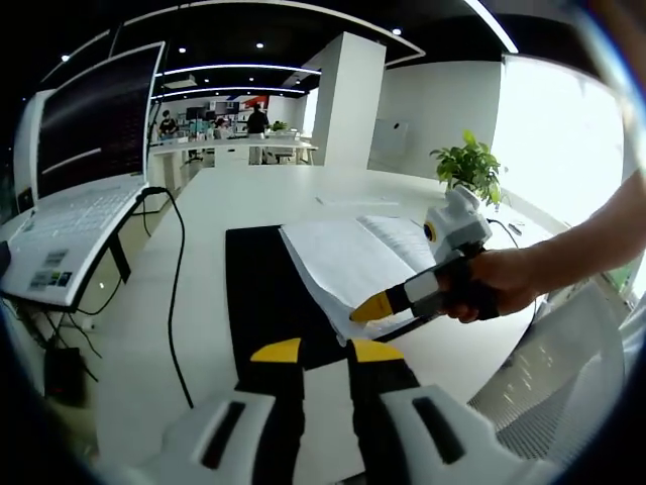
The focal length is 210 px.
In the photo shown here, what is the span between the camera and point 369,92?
8.220 ft

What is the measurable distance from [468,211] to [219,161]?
2445mm

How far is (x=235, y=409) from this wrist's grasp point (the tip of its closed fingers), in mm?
74

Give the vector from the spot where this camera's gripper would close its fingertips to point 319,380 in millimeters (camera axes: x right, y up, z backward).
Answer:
(-10, -80, -66)

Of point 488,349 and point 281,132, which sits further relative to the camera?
point 281,132

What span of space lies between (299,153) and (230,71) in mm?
3816

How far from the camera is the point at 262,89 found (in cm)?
538.6

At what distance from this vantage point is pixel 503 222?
2.738 ft

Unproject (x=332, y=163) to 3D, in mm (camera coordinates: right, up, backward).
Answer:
(96, 1164, -2953)

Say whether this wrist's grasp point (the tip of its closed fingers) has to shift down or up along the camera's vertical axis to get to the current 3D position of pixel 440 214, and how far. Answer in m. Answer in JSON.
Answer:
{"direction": "up", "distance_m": 0.090}

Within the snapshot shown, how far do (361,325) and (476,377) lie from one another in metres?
0.175

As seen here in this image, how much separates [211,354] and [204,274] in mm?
144

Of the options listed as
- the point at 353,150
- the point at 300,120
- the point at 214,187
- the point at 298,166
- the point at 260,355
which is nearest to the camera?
the point at 260,355

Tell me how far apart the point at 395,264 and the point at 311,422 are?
11.40 inches

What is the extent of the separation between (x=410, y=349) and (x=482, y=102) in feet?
10.109

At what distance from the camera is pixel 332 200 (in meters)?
0.649

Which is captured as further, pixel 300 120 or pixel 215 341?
pixel 300 120

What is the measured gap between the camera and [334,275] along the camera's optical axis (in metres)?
0.330

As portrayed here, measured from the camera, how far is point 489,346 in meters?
0.217

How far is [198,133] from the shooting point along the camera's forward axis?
4115mm

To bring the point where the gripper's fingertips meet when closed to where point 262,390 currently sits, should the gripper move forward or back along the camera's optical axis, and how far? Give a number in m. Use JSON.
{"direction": "back", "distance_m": 0.053}

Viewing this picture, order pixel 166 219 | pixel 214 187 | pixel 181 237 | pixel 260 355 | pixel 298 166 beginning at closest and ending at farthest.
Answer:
pixel 260 355
pixel 181 237
pixel 166 219
pixel 214 187
pixel 298 166

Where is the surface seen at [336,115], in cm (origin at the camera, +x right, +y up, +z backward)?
(14.6, 175.7, -256.2)

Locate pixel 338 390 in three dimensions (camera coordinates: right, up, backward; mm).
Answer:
(12, -146, -173)

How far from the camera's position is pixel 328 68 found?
93.96 inches

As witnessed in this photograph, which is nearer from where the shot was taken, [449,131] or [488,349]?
[488,349]

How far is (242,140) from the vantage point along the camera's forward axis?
2.457 m
